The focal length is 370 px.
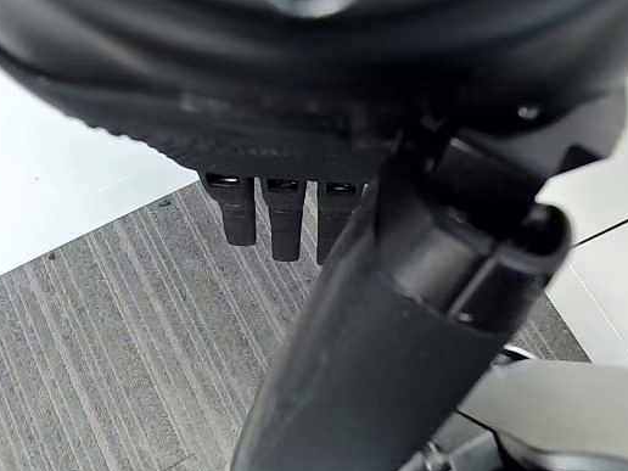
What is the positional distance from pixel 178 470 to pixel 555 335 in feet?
2.209

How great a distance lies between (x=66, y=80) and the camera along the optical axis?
0.057m

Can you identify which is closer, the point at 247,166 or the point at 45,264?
the point at 247,166

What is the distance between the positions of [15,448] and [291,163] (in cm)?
80.7

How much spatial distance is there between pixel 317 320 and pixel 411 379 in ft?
0.061

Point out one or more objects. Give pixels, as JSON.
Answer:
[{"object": "striped grey floor", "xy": [71, 360]}]

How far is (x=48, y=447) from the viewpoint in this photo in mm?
604

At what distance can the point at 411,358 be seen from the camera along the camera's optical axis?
57mm

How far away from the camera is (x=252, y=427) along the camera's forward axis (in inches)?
3.52

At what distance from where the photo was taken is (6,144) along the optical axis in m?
0.472

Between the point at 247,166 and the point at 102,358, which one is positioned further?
the point at 102,358

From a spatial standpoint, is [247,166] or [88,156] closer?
[247,166]

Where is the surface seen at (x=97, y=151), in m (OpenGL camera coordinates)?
(-0.308, 0.118, -0.556)

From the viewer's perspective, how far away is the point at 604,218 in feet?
1.523

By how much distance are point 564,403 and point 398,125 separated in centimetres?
7.8

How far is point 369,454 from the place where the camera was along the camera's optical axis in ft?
0.245

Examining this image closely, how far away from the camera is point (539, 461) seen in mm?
73

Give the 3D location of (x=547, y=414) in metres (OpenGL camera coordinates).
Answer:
(0.055, -0.042, -0.082)
